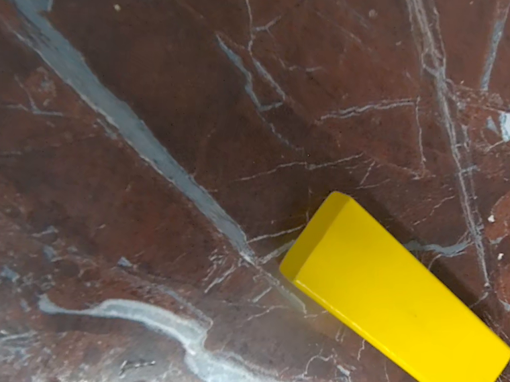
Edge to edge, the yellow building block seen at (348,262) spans 29 mm.
